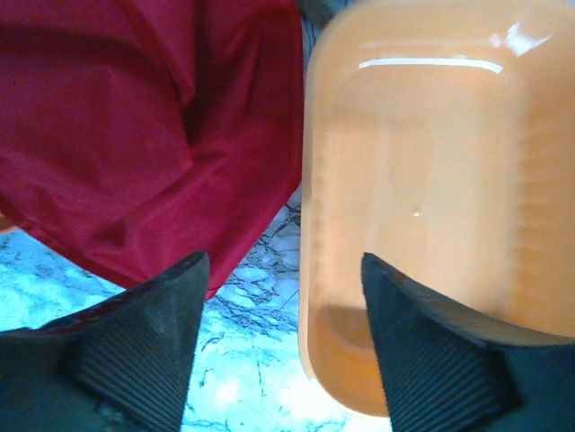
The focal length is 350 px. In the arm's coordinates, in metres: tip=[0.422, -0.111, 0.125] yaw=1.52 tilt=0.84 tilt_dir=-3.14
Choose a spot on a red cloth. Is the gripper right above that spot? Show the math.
Red cloth: at (135, 135)
Spot straight below the gripper: (287, 234)
Error right in the picture ~ -0.091 m
Error up in the picture ~ 0.065 m
Picture right, in the arm's axes = (cos(yaw), sin(yaw)) = (cos(1.52), sin(1.52)) = (0.051, 0.999)
Picture up, in the arm's axes = (-sin(yaw), cos(yaw)) = (-0.999, 0.051)
Move = error right * picture right + error up * picture up = -0.091 * (0.051, 0.999) + 0.065 * (-0.999, 0.051) = (-0.070, -0.088) m
New position = tip + move = (0.422, -0.111) + (-0.070, -0.088) = (0.352, -0.199) m
Length of the move = sqrt((-0.070)**2 + (-0.088)**2) = 0.112 m
Lined up (within 0.02 m)? 0.112 >= 0.02, so no
